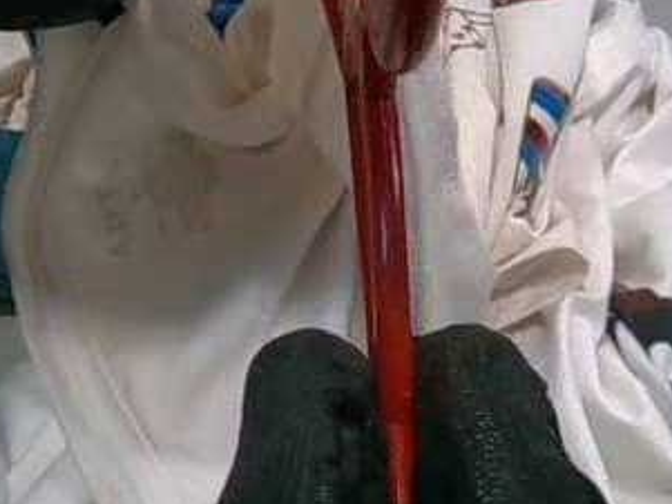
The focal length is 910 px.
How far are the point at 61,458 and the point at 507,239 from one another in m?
0.149

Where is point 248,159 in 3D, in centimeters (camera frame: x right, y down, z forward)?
(-1.9, -2.0, 19.6)

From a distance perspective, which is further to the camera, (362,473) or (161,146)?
(161,146)

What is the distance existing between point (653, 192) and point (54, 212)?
22.5cm

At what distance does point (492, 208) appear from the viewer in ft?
0.941

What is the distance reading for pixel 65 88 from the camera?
0.181 metres

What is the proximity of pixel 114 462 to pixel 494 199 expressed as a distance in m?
0.147

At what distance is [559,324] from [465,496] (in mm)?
210

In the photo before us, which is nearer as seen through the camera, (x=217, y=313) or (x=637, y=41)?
(x=217, y=313)

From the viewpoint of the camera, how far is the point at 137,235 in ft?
0.672

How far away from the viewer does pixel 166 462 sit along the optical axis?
0.209m

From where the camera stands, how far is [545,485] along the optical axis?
6.7cm

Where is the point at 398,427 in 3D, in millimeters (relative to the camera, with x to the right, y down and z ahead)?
(6, 16, 80)

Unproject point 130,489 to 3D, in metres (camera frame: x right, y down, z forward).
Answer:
(-0.047, 0.054, 0.203)

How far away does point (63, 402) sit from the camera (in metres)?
0.209

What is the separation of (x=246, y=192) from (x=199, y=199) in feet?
0.036

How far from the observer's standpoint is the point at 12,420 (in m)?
0.271

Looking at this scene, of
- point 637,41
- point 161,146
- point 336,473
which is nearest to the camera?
point 336,473

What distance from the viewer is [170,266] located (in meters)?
0.208

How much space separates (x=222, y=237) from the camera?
20.4 centimetres

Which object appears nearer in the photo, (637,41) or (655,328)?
(655,328)

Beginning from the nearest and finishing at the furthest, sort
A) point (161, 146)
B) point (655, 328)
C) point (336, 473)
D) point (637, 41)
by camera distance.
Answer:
point (336, 473) < point (161, 146) < point (655, 328) < point (637, 41)
